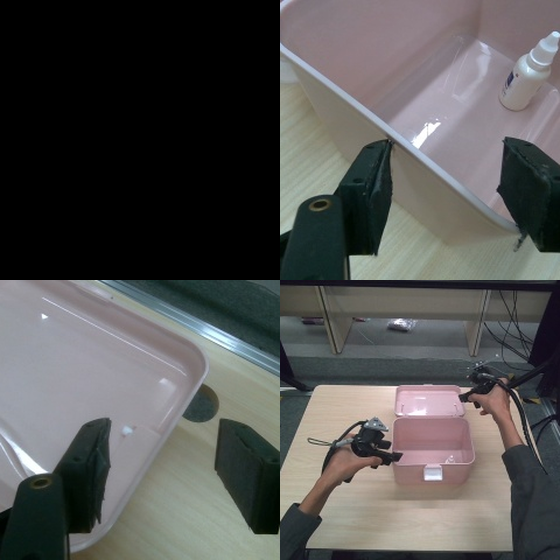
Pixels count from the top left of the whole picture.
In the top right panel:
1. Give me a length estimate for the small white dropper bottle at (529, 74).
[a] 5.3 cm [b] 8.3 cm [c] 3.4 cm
[b] 8.3 cm
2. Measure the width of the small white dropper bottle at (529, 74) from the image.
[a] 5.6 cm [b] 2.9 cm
[b] 2.9 cm
